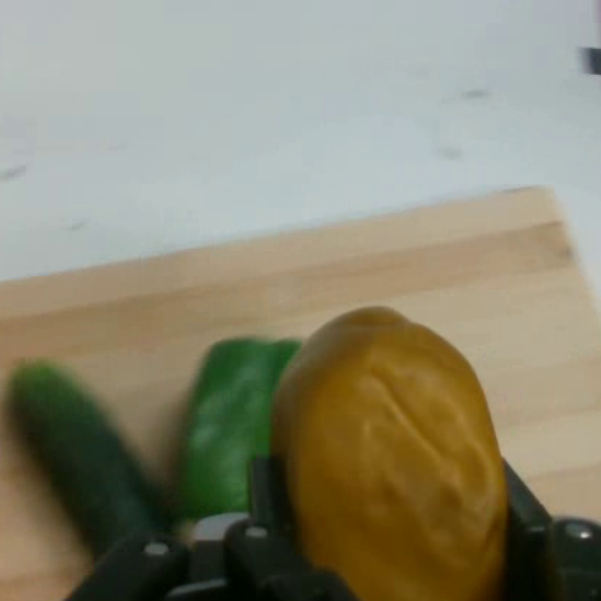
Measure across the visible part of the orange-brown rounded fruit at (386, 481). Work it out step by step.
Real size ≈ 3.8 cm
Edge pixels: (294, 508), (498, 449)
Size in pixels = sqrt((498 - 294)^2 + (508 - 449)^2) = 212 px
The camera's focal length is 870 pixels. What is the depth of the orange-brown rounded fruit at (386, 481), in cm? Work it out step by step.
Distance = focal length * real size / size in pixels = 870 * 3.8 / 212 = 15.6 cm
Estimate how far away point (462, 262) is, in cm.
42.5
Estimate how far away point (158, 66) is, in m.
0.472
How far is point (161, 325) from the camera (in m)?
0.406
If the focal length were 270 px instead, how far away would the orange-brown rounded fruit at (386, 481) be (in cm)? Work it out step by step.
Distance = focal length * real size / size in pixels = 270 * 3.8 / 212 = 4.8 cm
